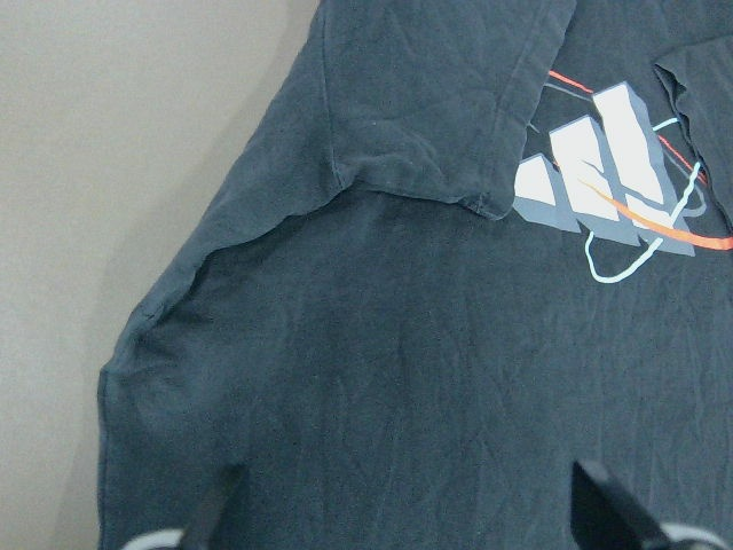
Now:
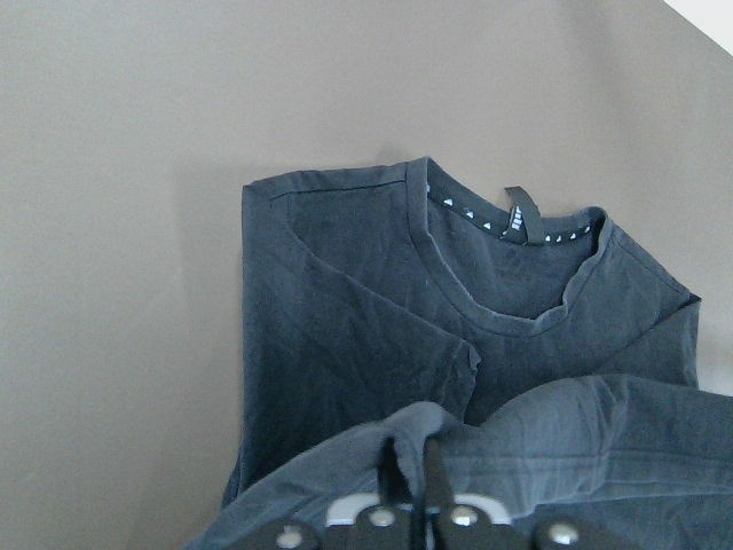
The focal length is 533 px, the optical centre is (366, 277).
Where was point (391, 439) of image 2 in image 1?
on the gripper
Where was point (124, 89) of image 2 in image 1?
out of view
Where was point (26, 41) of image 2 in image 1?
out of view
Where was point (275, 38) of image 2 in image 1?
out of view
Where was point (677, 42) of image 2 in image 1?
out of view
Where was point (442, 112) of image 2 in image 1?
out of view
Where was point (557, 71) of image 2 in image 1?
out of view
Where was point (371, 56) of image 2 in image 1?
out of view
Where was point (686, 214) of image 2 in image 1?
out of view
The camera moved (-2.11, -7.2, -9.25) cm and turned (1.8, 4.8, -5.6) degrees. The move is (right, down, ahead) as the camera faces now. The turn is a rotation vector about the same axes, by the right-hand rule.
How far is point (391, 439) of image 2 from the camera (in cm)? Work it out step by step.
In image 1: it moves with the camera, so can't triangulate
Depth ≈ 14.0 cm
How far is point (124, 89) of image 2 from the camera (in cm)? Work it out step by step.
In image 1: out of view, so can't triangulate
Depth ≈ 30.6 cm
